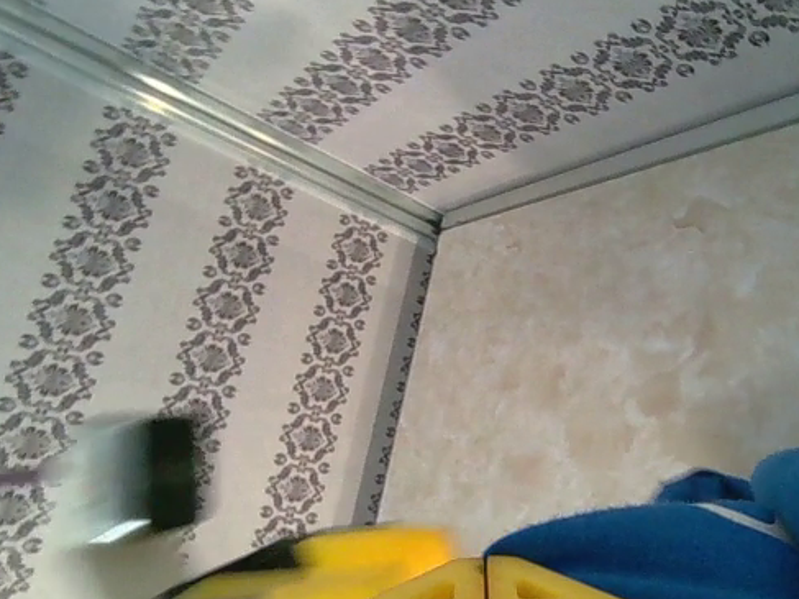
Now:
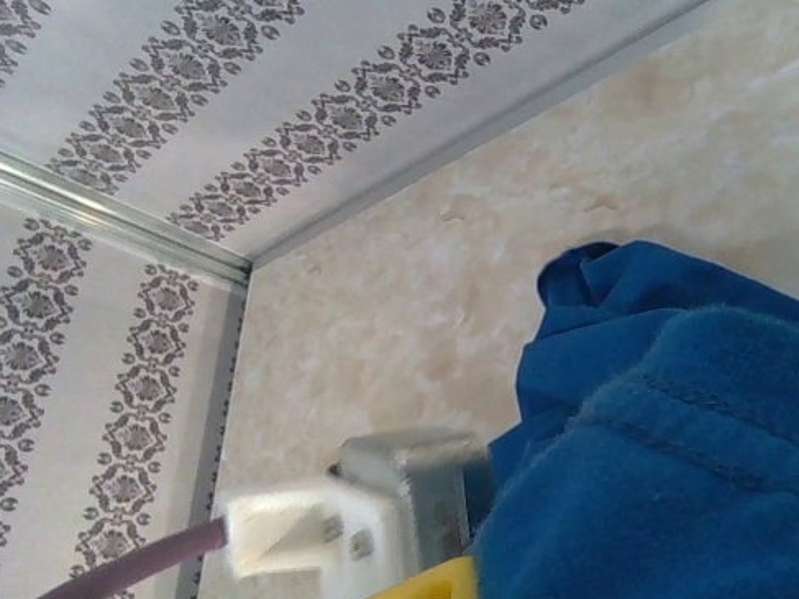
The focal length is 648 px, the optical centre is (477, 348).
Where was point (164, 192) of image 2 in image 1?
[367, 146]
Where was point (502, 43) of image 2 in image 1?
[792, 22]
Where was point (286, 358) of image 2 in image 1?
[475, 337]
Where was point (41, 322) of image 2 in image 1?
[246, 272]
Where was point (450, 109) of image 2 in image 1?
[701, 90]
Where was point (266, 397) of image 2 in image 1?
[451, 374]
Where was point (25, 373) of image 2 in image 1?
[230, 322]
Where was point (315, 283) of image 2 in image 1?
[514, 261]
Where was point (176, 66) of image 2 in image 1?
[400, 29]
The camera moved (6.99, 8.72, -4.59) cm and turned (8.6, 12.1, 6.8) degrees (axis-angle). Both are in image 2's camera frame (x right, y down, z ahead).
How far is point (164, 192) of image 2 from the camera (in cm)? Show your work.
Match in image 1: (367, 146)
Lens distortion: small
With the camera's turn undone = (367, 146) rotated by (-8.6, -12.1, -6.8) degrees = (207, 262)
Disparity in y = 262 - 192 = 70 px
Pixels from centre = 262 - 348 = -86 px
Depth = (focal length × move down - pixels from centre × move ahead) / disparity = (648 × 8.72 - (-86) × (-4.59)) / 70 = (5650.56 - 394.74) / 70 = 5255.82 / 70 = 75.1 cm
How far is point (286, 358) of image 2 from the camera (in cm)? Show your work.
Match in image 1: (475, 337)
Lens distortion: small
With the camera's turn undone = (475, 337) rotated by (-8.6, -12.1, -6.8) degrees = (340, 444)
Disparity in y = 444 - 358 = 86 px
Pixels from centre = 444 - 348 = 96 px
Depth = (focal length × move down - pixels from centre × move ahead) / disparity = (648 × 8.72 - 96 × (-4.59)) / 86 = (5650.56 - (-440.64)) / 86 = 6091.2 / 86 = 70.8 cm
